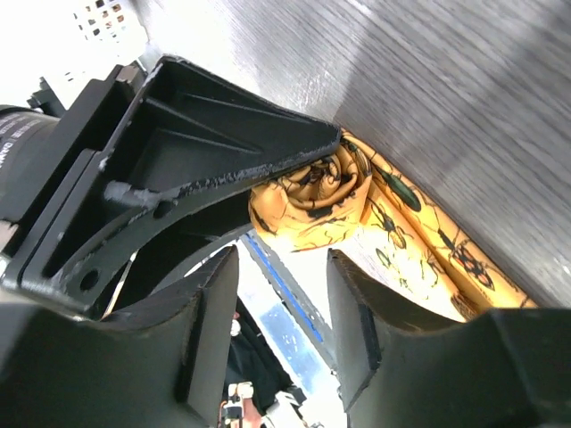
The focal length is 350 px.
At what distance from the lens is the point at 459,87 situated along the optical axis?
3.98 inches

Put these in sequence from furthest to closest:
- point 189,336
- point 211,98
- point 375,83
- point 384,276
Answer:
point 384,276 → point 211,98 → point 375,83 → point 189,336

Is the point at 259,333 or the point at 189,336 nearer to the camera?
the point at 189,336

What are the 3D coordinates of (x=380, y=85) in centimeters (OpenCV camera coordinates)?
(3.4, -4.7, 12.7)

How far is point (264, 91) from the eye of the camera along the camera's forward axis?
20.6cm

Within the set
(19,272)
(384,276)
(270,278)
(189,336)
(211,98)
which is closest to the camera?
(189,336)

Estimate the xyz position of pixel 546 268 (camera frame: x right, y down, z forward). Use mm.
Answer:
(80, 17, 107)

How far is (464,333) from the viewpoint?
4.1cm

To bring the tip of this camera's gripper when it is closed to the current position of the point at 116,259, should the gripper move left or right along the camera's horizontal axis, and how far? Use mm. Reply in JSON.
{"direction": "left", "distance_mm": 55}

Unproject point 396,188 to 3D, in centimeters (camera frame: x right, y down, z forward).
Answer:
(4.5, -1.0, 14.2)

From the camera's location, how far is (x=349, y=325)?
0.095 m

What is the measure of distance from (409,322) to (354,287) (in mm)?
28

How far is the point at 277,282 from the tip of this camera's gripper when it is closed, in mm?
281

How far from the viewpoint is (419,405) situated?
5.5 centimetres

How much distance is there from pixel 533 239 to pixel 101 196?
0.140m

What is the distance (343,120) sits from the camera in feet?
0.513

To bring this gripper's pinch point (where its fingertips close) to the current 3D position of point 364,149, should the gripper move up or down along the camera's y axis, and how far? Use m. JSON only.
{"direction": "up", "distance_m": 0.045}

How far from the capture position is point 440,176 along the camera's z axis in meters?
0.125

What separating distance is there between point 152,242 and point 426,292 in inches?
5.09

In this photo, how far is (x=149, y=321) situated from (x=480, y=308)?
12.2 centimetres

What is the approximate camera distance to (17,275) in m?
0.098

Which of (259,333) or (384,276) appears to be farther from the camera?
(259,333)

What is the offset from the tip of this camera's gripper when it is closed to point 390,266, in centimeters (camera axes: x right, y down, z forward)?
(5.2, 0.7, 1.8)

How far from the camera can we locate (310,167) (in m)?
0.153

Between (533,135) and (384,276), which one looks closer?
(533,135)

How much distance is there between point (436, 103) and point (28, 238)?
13.3 cm
